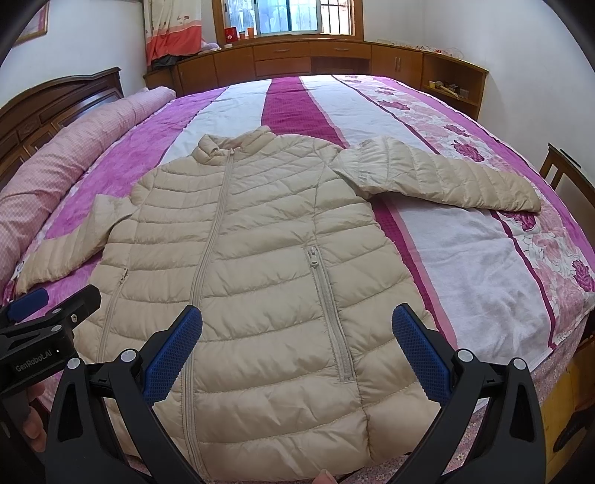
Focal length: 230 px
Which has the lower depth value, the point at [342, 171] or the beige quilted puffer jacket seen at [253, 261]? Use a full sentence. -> Between the point at [342, 171] and the beige quilted puffer jacket seen at [253, 261], the lens is nearest to the beige quilted puffer jacket seen at [253, 261].
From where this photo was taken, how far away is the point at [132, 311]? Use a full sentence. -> The estimated depth of the point at [132, 311] from the camera is 20.8 cm.
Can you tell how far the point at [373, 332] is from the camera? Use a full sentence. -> The point at [373, 332] appears at a camera distance of 17.6 cm.
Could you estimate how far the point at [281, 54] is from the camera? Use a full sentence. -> The depth of the point at [281, 54] is 158.5 cm.
